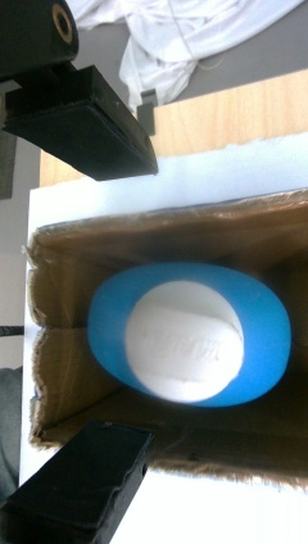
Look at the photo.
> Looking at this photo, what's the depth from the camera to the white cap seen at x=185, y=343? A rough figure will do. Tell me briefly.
Approximately 7 cm.
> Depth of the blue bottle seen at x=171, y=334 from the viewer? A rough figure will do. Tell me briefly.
Roughly 7 cm from the viewpoint.
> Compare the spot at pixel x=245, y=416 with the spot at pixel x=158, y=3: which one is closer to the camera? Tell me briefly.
I'd say the spot at pixel x=245, y=416.
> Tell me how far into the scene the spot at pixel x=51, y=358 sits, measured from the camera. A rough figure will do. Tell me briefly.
Somewhere near 13 cm.
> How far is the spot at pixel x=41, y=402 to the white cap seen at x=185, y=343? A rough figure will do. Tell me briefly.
~8 cm
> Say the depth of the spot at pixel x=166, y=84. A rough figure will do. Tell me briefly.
Estimated at 108 cm.
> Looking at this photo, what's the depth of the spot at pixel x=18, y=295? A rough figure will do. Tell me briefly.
113 cm.
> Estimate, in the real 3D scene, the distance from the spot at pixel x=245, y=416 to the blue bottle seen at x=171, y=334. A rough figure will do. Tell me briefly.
Estimated: 9 cm.
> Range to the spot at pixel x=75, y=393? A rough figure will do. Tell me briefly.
Maybe 14 cm.
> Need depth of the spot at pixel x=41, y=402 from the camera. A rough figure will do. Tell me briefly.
12 cm or so.
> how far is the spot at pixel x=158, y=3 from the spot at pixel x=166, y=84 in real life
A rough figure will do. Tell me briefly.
About 30 cm.
